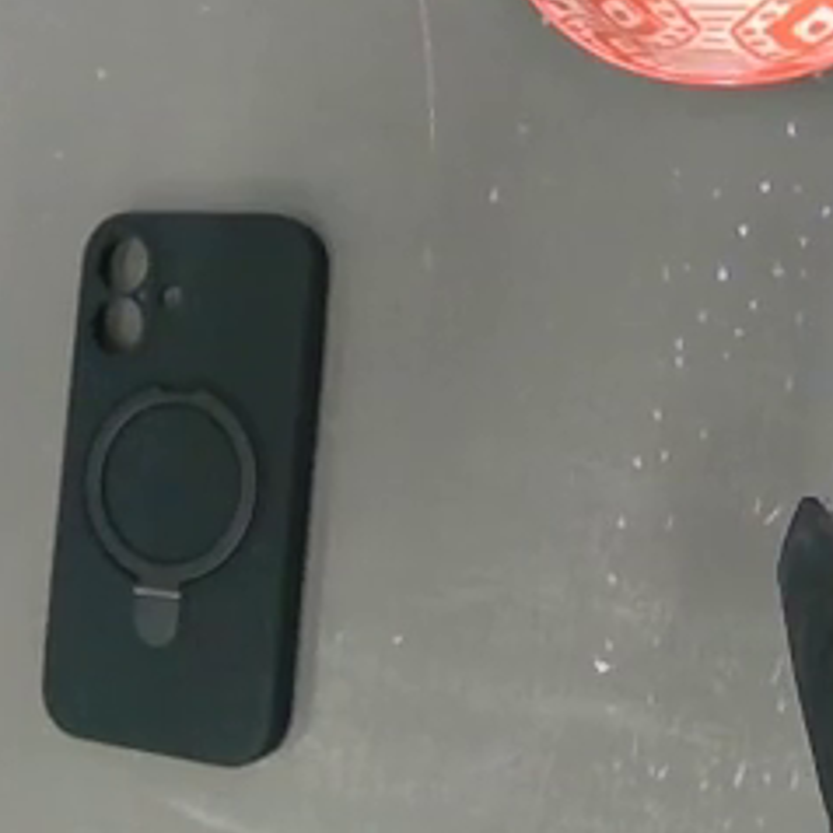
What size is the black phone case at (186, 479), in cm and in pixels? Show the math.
Real span ≈ 14.9 cm
Edges: (162, 752), (210, 215)
Span in the image = √((210 − 162)² + (752 − 215)²) = 539 px
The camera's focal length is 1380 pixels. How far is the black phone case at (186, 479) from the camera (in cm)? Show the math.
Distance from the camera = focal length × real span / span in the image = 1380 × 14.9 / 539 = 38.1 cm
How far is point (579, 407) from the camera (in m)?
0.351
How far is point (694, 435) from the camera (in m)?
0.340
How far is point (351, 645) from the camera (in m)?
0.369
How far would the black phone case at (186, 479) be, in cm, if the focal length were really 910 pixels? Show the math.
Distance from the camera = focal length × real span / span in the image = 910 × 14.9 / 539 = 25.2 cm
